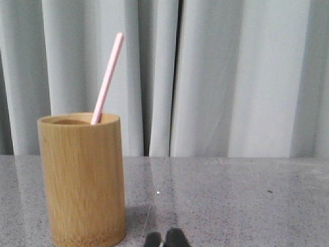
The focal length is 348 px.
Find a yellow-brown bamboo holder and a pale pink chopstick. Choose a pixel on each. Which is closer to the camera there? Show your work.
Yellow-brown bamboo holder: at (83, 182), depth ≈ 32.7 cm
Pale pink chopstick: at (107, 77), depth ≈ 38.7 cm
Comparison: 32.7 < 38.7
Answer: yellow-brown bamboo holder
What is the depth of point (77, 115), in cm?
38.7
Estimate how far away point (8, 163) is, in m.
0.67
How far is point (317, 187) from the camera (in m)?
0.52
